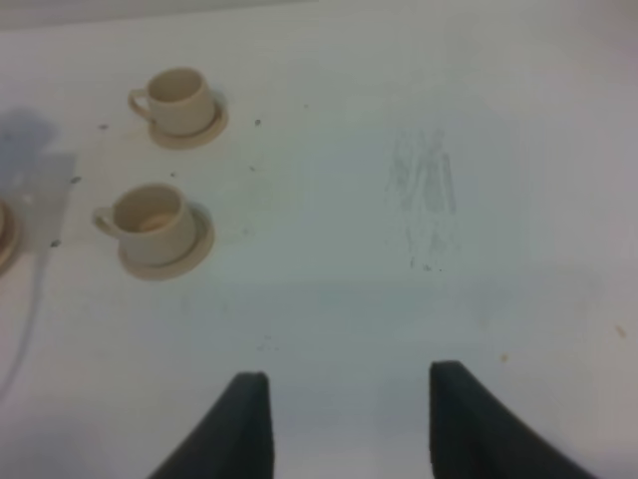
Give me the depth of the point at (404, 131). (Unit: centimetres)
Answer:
Approximately 46.4 centimetres.
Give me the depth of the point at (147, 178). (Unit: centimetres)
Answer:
Approximately 45.9 centimetres.
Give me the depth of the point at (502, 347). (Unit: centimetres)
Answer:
Approximately 33.6 centimetres.
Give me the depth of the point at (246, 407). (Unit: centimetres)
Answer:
Approximately 9.9 centimetres.
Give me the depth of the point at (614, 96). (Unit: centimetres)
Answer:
Approximately 46.6 centimetres.
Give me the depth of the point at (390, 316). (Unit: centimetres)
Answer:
Approximately 35.7 centimetres.
